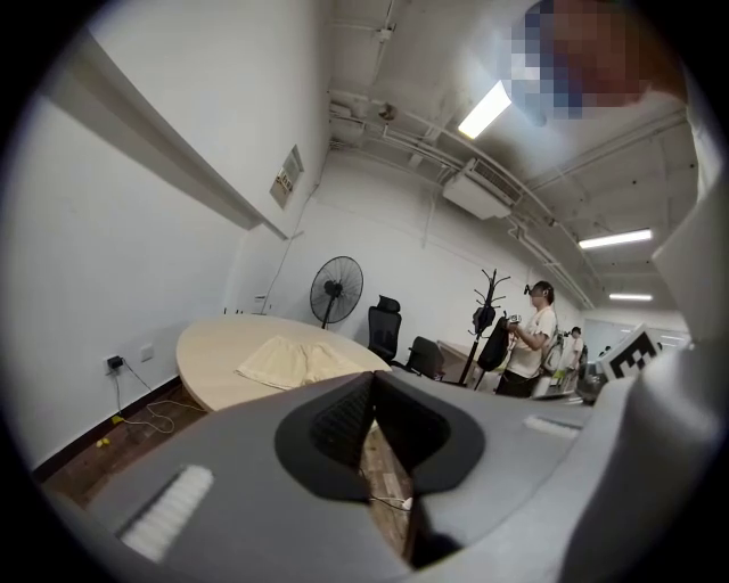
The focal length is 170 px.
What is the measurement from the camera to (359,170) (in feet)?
7.257

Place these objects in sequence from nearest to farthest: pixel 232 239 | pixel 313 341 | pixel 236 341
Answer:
pixel 236 341 → pixel 313 341 → pixel 232 239

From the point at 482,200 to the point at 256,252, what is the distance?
2.853 m

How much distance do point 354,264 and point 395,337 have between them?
38.22 inches

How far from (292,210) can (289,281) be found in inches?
35.06

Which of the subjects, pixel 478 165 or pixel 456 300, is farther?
pixel 456 300

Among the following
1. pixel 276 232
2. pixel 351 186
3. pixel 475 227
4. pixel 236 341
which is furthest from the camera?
pixel 475 227

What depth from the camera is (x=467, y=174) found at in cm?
171.6

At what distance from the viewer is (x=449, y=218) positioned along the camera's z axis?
8.020 ft

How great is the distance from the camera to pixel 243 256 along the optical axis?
1329 mm

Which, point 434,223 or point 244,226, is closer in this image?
point 244,226

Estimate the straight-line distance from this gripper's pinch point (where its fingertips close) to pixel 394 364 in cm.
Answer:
175.7

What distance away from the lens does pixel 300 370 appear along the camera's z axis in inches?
23.43

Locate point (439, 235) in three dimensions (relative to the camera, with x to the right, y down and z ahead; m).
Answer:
(1.090, -0.804, 2.422)

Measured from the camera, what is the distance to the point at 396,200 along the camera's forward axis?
2.313 meters

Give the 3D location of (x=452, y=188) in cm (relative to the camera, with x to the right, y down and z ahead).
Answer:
(116.7, -136.3, 200.0)

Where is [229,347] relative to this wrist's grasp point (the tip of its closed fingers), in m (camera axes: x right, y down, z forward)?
(-0.533, 0.176, 0.417)

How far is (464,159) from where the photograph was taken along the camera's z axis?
184.6 cm

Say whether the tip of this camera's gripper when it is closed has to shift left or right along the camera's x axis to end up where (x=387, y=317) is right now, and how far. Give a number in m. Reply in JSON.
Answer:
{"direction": "right", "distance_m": 0.225}

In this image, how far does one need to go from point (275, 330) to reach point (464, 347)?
251.6 centimetres

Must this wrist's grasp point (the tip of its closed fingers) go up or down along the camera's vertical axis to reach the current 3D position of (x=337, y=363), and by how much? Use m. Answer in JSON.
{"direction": "down", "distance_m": 0.291}

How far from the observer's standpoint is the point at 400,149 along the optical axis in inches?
85.66

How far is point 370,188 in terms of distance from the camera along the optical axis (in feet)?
7.383

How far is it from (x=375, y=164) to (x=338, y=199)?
82.3 centimetres

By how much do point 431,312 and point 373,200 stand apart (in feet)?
5.979

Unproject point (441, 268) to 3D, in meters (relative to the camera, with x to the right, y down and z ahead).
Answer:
(1.111, -0.297, 2.435)

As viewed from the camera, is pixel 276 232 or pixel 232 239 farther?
pixel 276 232
